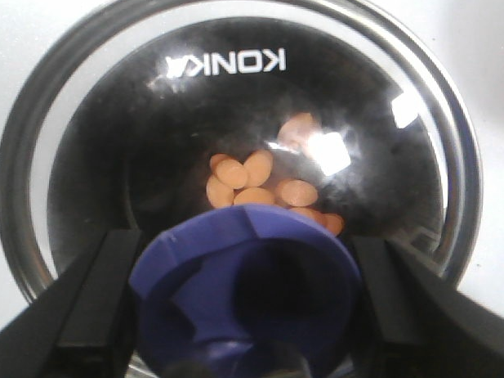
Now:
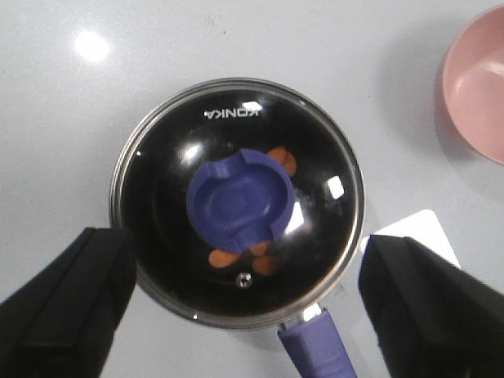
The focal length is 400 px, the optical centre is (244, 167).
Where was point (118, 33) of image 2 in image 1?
out of view
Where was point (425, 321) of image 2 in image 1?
on the gripper
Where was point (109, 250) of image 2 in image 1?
on the gripper
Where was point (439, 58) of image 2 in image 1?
out of view
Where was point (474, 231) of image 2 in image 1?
out of view
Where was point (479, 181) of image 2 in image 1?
out of view
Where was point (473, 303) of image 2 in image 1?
on the gripper
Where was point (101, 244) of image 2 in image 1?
on the gripper
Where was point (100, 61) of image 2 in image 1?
out of view
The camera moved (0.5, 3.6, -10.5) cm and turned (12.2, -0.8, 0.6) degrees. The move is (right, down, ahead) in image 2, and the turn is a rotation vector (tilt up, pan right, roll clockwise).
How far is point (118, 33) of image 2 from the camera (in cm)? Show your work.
In image 1: out of view, so can't triangulate
Depth ≈ 37.0 cm
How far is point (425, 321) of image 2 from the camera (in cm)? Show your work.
In image 1: it moves with the camera, so can't triangulate
Depth ≈ 7.6 cm
